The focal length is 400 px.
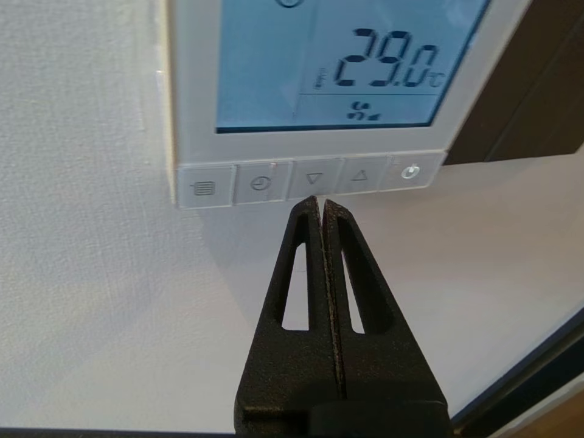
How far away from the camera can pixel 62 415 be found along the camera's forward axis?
0.659 feet

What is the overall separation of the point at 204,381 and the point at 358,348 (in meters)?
0.172

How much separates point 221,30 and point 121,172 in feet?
0.183

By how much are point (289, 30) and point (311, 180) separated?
44mm

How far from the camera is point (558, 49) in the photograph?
122mm

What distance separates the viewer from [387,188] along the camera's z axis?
0.132 m

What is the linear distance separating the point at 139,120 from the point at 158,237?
4.7cm

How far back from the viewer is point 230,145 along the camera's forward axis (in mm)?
102

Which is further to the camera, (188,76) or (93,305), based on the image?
(93,305)

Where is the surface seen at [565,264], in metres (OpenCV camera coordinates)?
(0.204, 0.034, 0.293)

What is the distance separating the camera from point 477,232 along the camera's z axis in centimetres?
21.2

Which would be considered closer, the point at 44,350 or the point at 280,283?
the point at 280,283

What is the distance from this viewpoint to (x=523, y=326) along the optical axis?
37.3 centimetres

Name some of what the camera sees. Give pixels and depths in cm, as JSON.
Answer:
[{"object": "screen", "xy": [345, 60], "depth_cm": 9.6}]

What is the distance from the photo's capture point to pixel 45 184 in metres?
0.110

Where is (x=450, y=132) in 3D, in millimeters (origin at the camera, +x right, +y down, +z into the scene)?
(49, -27, 123)

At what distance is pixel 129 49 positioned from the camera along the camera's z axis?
0.307ft

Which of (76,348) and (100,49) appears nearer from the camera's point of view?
(100,49)
